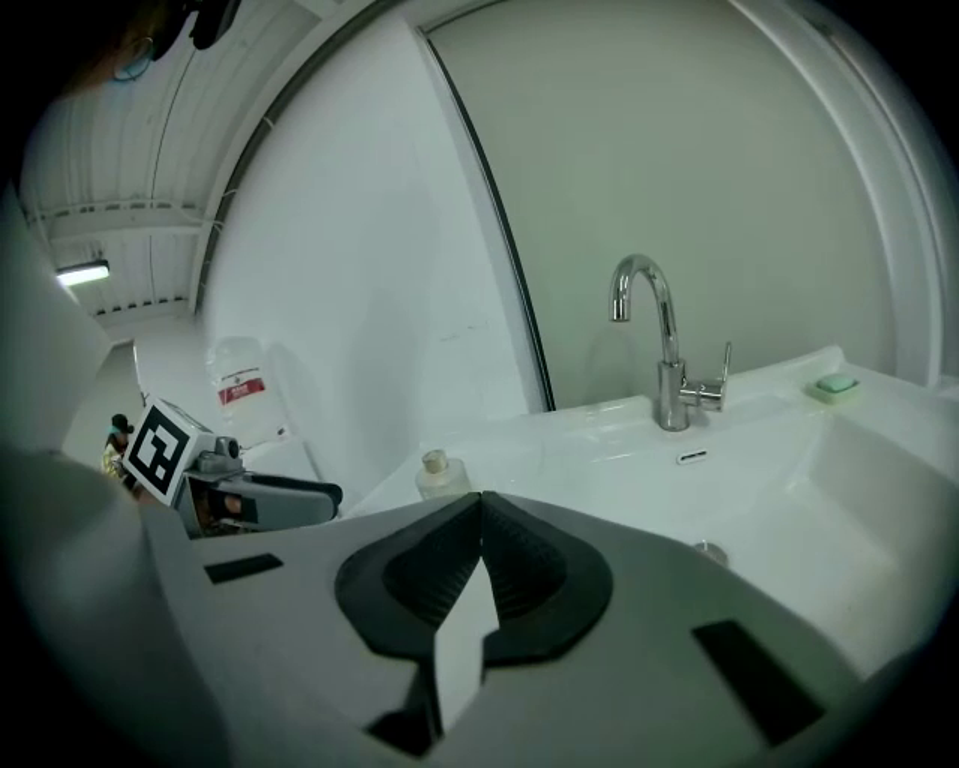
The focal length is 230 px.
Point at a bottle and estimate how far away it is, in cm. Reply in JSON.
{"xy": [444, 476], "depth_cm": 26.6}
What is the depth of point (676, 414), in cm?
28.7
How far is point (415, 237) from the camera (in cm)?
44.9
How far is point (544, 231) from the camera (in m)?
0.480
